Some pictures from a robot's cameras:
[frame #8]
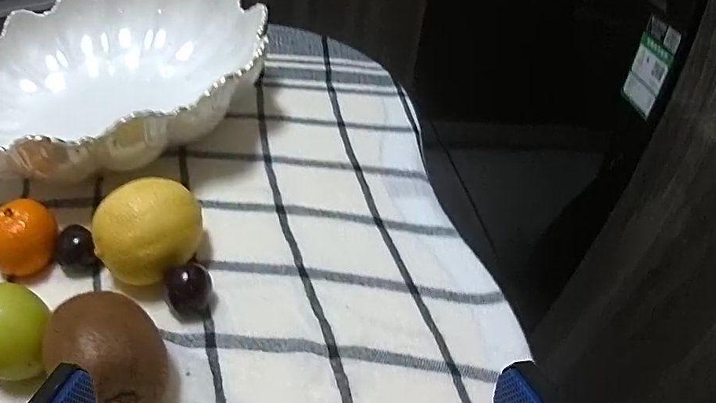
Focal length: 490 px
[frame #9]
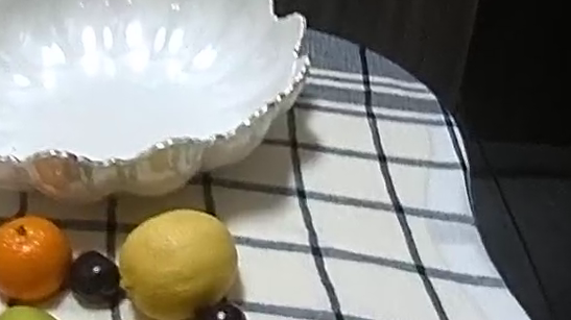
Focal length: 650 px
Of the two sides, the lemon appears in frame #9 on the left.
